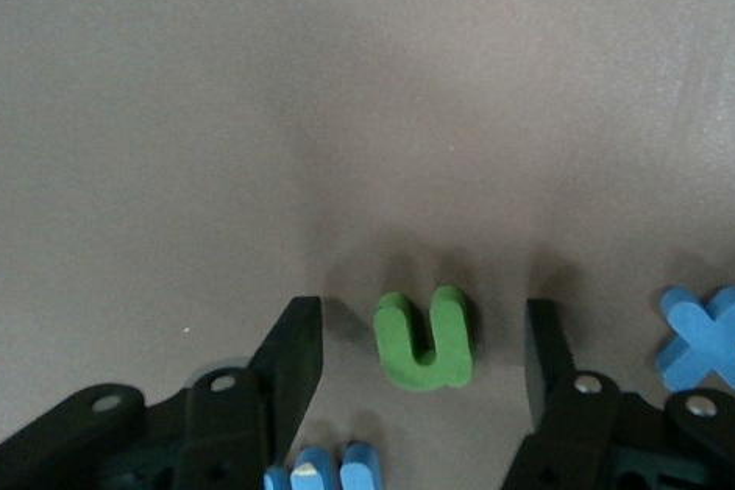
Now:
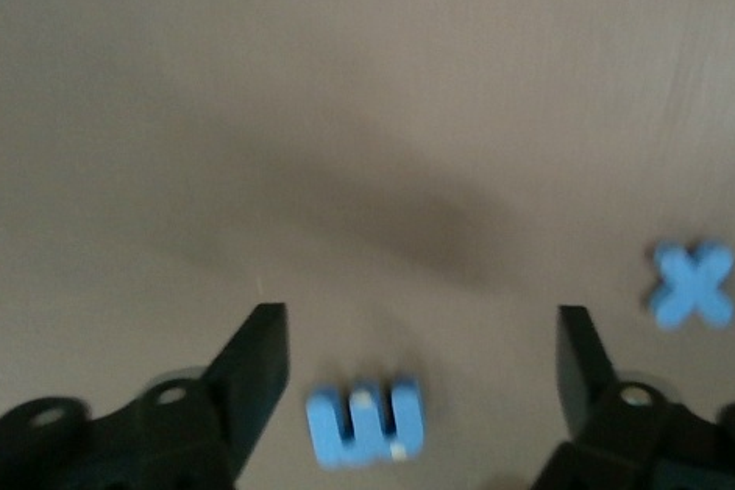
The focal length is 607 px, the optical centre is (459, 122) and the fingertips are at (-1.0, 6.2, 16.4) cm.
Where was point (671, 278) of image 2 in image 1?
[683, 330]
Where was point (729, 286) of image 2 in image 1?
out of view
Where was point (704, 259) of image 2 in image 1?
[723, 311]
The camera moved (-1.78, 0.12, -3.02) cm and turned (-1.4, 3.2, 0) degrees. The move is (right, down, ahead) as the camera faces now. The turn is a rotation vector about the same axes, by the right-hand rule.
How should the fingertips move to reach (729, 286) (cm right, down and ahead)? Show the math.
In image 1: out of view, so can't triangulate
Depth by eye ≈ 19.2 cm
Right of the camera = (x − centre x) × depth ÷ focal length = (729 − 459) × 19.2 ÷ 607 = 8.5 cm
Down from the camera = (y − centre y) × depth ÷ focal length = (286 − 122) × 19.2 ÷ 607 = 5.2 cm
Offset = (right, down, depth) − fingertips = (8.5, 5.2, 19.2) − (-1.0, 6.2, 16.4) = (9.5, -1.0, 2.8) cm
Between the fingers? no
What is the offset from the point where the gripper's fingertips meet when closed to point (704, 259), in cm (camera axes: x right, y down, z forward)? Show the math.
In image 1: (723, 311)
Lens distortion: small
Without the rotation = (723, 311) rotated by (1.4, -3.2, 0) degrees = (682, 291)
Disparity in y = 291 − 259 = 32 px
Pixels from centre = 291 − 122 = 169 px
Depth = (focal length × move down − pixels from centre × move ahead) ÷ disparity = (607 × 0.12 − 169 × (-3.02)) ÷ 32 = (72.84 − (-510.38)) ÷ 32 = 583.22 ÷ 32 = 18.2 cm
Right of the camera = (x − centre x) × depth ÷ focal length = (704 − 459) × 18.2 ÷ 607 = 7.3 cm
Down from the camera = (y − centre y) × depth ÷ focal length = (259 − 122) × 18.2 ÷ 607 = 4.1 cm
Offset = (right, down, depth) − fingertips = (7.3, 4.1, 18.2) − (-1.0, 6.2, 16.4) = (8.3, -2.1, 1.8) cm
Between the fingers? no
